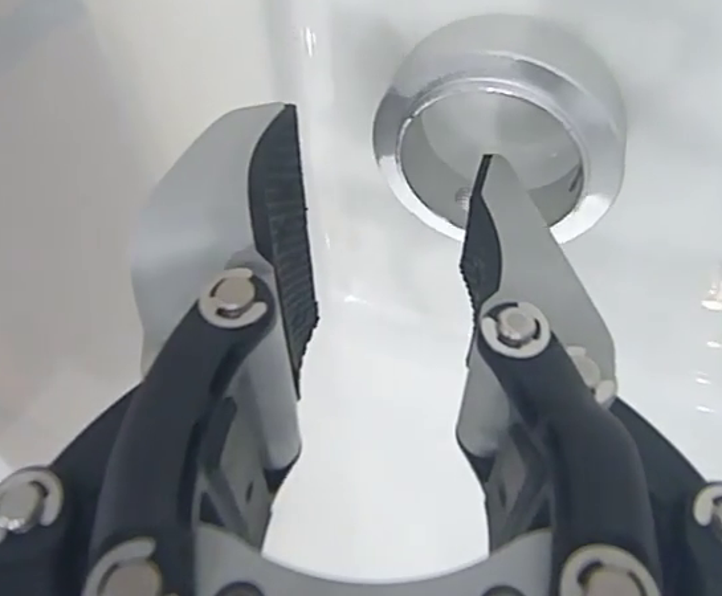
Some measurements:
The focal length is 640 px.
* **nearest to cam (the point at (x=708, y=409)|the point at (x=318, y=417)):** the point at (x=708, y=409)
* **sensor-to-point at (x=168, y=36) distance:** 14.1 centimetres
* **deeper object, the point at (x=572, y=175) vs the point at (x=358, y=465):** the point at (x=358, y=465)
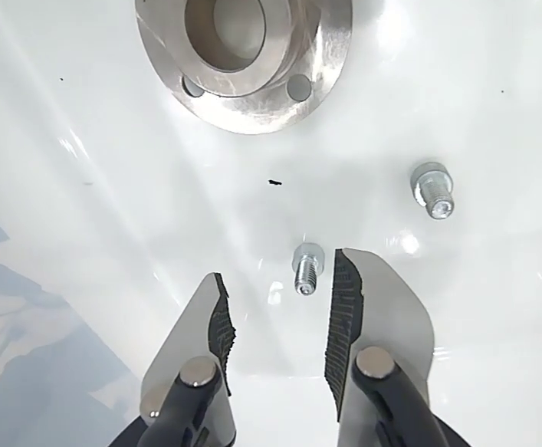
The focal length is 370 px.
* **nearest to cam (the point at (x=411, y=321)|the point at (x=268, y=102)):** the point at (x=411, y=321)
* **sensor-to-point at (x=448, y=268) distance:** 13.7 centimetres
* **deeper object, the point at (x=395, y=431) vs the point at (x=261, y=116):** the point at (x=261, y=116)
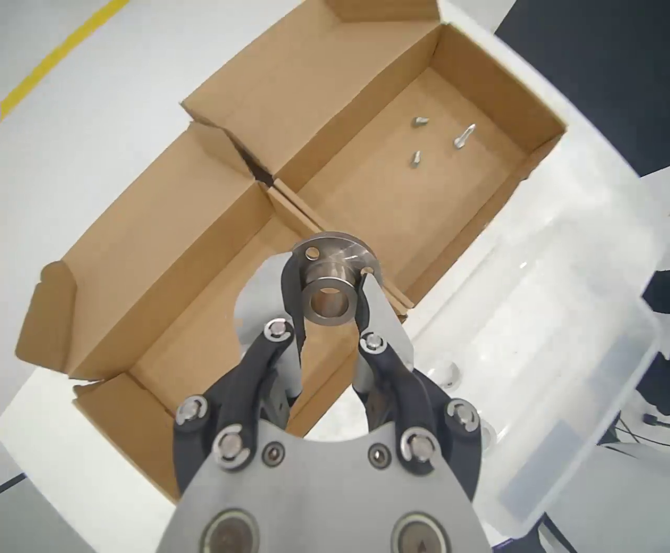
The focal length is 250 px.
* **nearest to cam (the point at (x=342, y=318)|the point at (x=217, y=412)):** the point at (x=217, y=412)
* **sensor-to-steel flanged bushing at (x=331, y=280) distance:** 11.8 centimetres
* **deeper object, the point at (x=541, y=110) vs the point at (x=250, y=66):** the point at (x=250, y=66)
